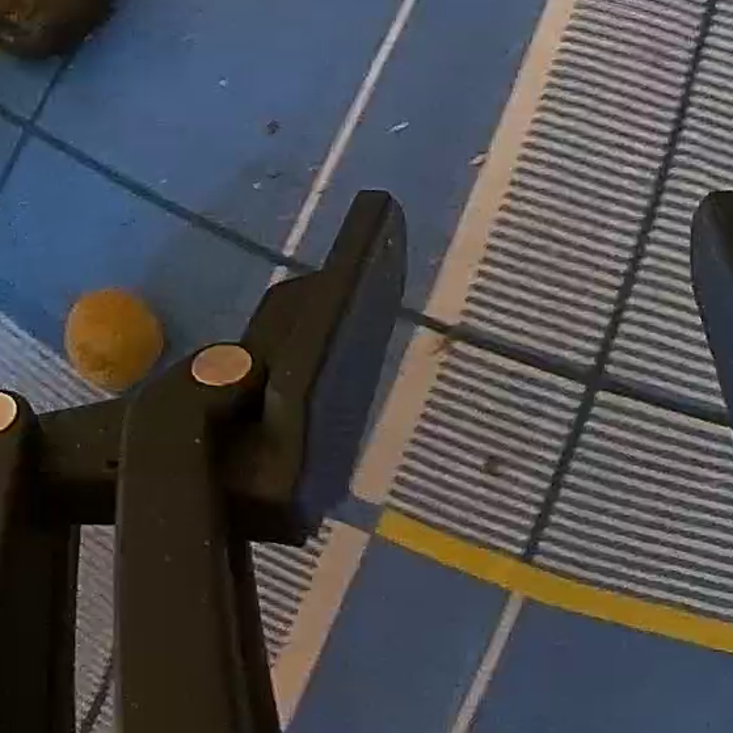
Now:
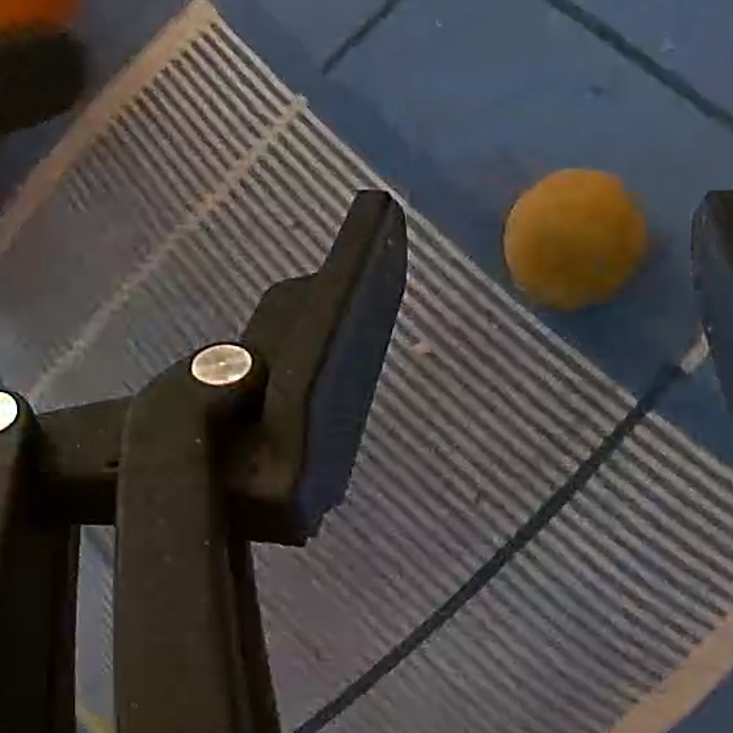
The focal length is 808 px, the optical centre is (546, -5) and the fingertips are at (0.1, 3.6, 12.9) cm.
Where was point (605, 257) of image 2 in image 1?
[133, 351]
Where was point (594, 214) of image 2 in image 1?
[119, 321]
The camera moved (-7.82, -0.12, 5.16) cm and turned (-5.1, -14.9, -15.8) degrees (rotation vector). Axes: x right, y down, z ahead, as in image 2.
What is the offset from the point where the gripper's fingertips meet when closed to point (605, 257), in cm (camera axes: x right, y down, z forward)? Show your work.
Match in image 1: (133, 351)
Lens distortion: too large to triangulate
Depth by eye ≈ 12.6 cm
Right of the camera = (x − centre x) × depth ÷ focal length = (605 − 546) × 12.6 ÷ 808 = 0.9 cm
Down from the camera = (y − centre y) × depth ÷ focal length = (257 − (-5)) × 12.6 ÷ 808 = 4.1 cm
From the fingertips = (right, down, depth) − fingertips = (0.9, 4.1, 12.6) − (0.1, 3.6, 12.9) = (0.8, 0.5, -0.3) cm
If I closed now, would that point be between the fingertips? yes
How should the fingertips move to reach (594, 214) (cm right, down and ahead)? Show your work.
Match in image 1: (119, 321)
Lens distortion: too large to triangulate
Depth by eye ≈ 12.8 cm
Right of the camera = (x − centre x) × depth ÷ focal length = (594 − 546) × 12.8 ÷ 808 = 0.8 cm
Down from the camera = (y − centre y) × depth ÷ focal length = (214 − (-5)) × 12.8 ÷ 808 = 3.5 cm
From the fingertips = (right, down, depth) − fingertips = (0.8, 3.5, 12.8) − (0.1, 3.6, 12.9) = (0.7, -0.1, -0.1) cm
If I closed now, would that point be between the fingertips? yes
